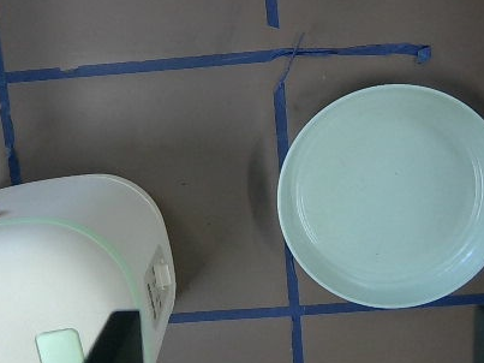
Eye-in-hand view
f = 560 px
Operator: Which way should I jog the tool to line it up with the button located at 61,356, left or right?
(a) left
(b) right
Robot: (a) left
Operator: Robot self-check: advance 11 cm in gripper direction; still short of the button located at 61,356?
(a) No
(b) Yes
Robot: (b) Yes
